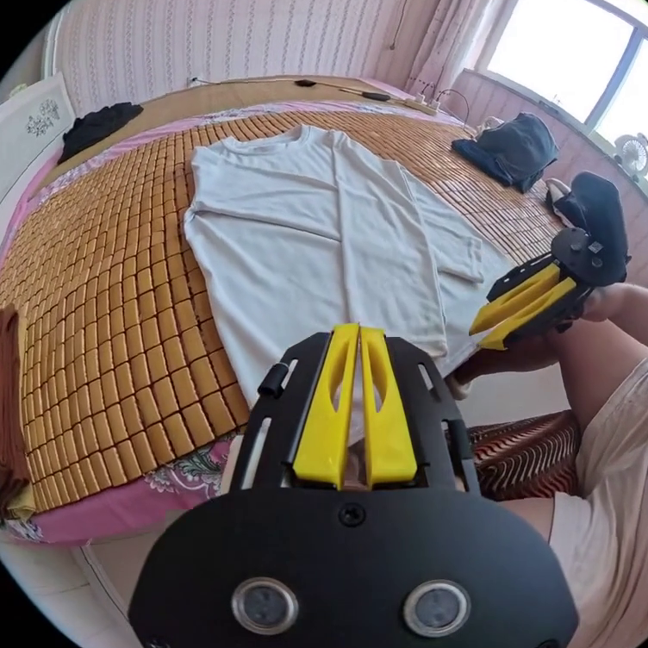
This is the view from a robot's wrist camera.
Do you think the surface at (330,315) or the surface at (301,142) is closer to the camera? Answer in a sentence. -> Of the surface at (330,315) and the surface at (301,142), the lower depth value goes to the surface at (330,315).
I'm checking: the surface at (405,376) further than 5.2 centimeters from the camera? Reply YES or NO. -> YES
what depth is the surface at (430,416) at
I need it in cm. Answer in a sentence. -> The surface at (430,416) sits 7.0 centimeters from the camera.
Please compare the surface at (258,528) and the surface at (280,439) and say which is nearer to the camera. Answer in a sentence. -> From the camera's viewpoint, the closer of the surface at (258,528) and the surface at (280,439) is the surface at (258,528).
what is distance of the surface at (506,192) to the camera
I need it in cm. Answer in a sentence. -> In this image, the depth of the surface at (506,192) is roughly 48.7 centimeters.
Give me the direct distance from the surface at (330,315) to the surface at (405,376). I need it in cm. Answer in a sentence. -> The surface at (330,315) and the surface at (405,376) are 17.1 centimeters apart.
Judging from the image, how far is the surface at (280,439) from the surface at (301,142)? I need it in cm. Answer in a sentence. -> Taking depth into account, the surface at (280,439) and the surface at (301,142) are 58.1 centimeters apart.
